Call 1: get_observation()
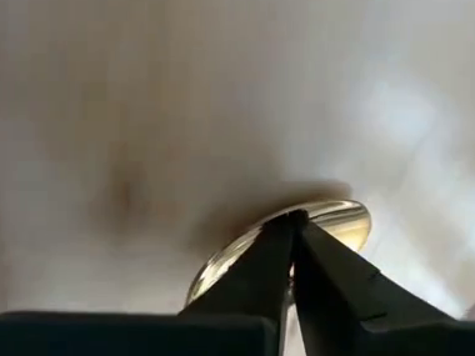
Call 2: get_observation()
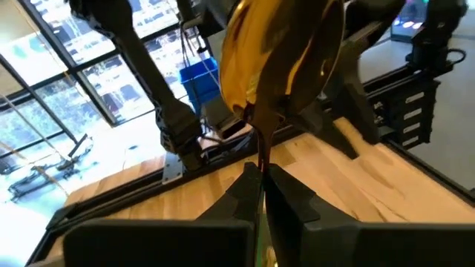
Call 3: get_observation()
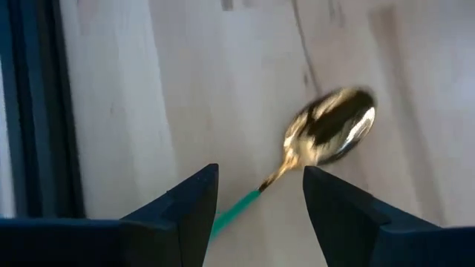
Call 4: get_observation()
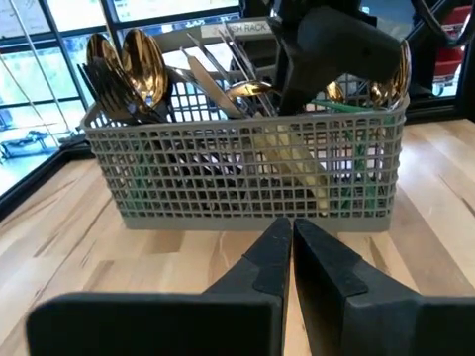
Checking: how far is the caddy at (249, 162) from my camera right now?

Roughly 31.8 cm from the viewpoint.

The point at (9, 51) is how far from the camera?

I'd estimate 283.7 cm.

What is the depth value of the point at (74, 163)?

It's about 60.7 cm away.

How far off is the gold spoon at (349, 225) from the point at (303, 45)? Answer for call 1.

Around 6.4 cm.

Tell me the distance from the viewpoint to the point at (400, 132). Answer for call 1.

The point at (400, 132) sits about 10.4 cm away.

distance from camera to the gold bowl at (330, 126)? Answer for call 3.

The camera is 13.2 cm from the gold bowl at (330, 126).

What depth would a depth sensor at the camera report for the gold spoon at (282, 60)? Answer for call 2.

9.2 cm or so.

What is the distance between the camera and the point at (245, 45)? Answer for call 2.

That's 8.9 cm.

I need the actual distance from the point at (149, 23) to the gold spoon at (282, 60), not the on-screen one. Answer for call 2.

Best guess: 283.1 cm.

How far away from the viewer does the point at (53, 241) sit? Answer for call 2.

Close to 53.7 cm.

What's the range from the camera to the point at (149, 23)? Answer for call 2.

I'd estimate 249.4 cm.

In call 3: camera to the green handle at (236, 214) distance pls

It's about 13.2 cm away.

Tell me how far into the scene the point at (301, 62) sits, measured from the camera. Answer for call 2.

Roughly 9.3 cm from the viewpoint.

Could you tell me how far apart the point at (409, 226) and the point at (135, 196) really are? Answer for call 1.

Just about 9.6 cm.

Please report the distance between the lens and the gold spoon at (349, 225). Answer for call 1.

Looks like 12.3 cm.

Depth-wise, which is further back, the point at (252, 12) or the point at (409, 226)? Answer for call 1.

Probably the point at (409, 226).

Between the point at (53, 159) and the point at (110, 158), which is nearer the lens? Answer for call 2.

the point at (110, 158)

